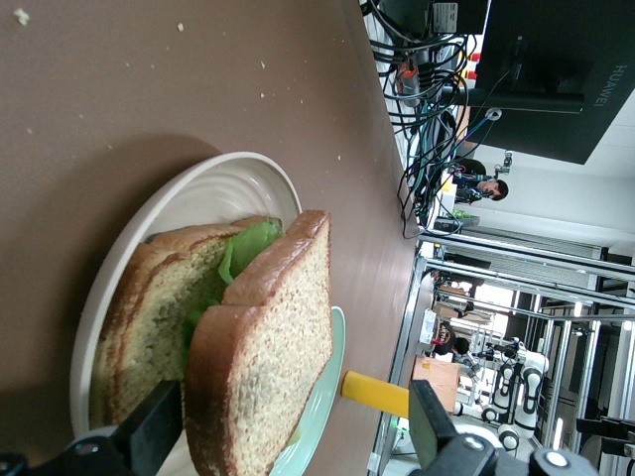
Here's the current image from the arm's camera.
**Question:** How much left-right adjustment before the fingers are lined up with the bread slice at 261,351? (in m)
**Answer:** left by 0.015

**Question:** Is 0.1 m more than the distance from the fingertips to the sandwich at 230,321?
**Answer:** Yes.

**Question:** Report the bread slice at 261,351's offset above or below the gripper's aim line in the tool frame. (in m)
**Answer:** up by 0.016

